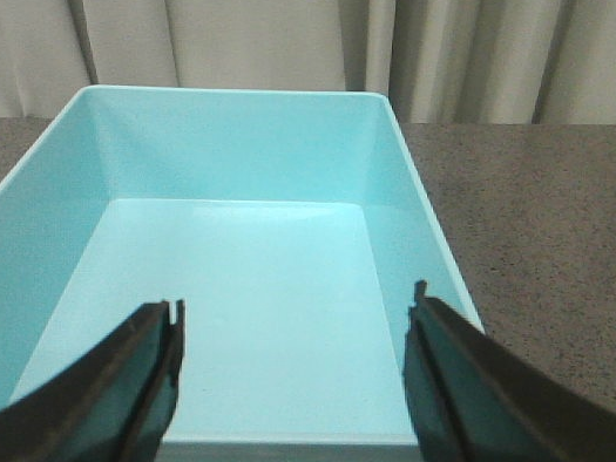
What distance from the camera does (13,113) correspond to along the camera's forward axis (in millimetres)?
625

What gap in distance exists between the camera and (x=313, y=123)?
45.8cm

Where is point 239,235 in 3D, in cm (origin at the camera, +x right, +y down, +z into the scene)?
(-5.4, 0.3, 45.6)

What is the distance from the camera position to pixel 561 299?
0.414m

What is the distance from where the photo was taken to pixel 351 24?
0.614 metres

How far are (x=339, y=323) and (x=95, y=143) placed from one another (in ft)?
0.788

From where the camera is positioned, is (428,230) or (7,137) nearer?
(428,230)

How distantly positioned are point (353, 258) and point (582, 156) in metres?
0.311

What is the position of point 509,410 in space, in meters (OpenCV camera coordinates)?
(0.026, 0.023, 0.077)

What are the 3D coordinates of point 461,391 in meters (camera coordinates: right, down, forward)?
(0.024, 0.025, 0.092)

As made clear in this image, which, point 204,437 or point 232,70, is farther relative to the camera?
point 232,70

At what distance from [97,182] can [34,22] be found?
21.9 cm

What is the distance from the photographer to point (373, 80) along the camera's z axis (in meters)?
0.643

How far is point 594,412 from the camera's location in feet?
0.248

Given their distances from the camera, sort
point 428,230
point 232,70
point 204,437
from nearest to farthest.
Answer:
point 204,437 < point 428,230 < point 232,70

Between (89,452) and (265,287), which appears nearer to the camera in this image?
(89,452)

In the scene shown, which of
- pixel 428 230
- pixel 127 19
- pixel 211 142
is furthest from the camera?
pixel 127 19

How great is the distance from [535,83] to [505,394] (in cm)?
66.0

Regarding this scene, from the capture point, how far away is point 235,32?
59.6 cm

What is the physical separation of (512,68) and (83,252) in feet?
1.629

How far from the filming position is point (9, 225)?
319 mm

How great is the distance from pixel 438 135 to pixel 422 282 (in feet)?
1.231

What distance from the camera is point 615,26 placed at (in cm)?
62.5
